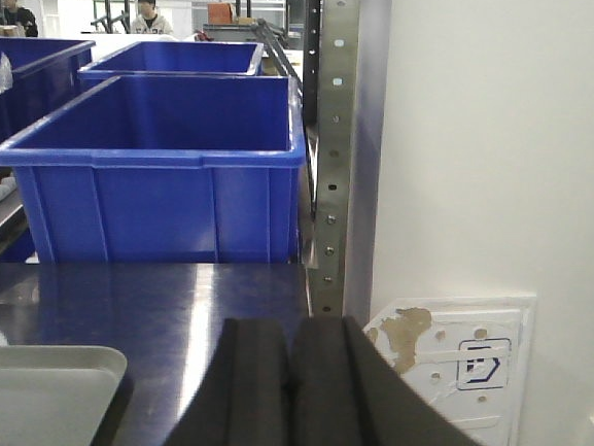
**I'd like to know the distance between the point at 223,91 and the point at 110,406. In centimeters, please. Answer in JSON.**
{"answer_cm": 70.0}

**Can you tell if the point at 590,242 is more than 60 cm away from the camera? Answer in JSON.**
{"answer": true}

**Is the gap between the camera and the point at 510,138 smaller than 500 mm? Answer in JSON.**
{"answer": false}

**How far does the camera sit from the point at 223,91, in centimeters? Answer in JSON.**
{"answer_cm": 94.9}

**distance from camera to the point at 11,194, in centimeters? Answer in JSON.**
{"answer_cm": 80.4}

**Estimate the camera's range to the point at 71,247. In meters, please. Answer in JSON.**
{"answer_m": 0.620}

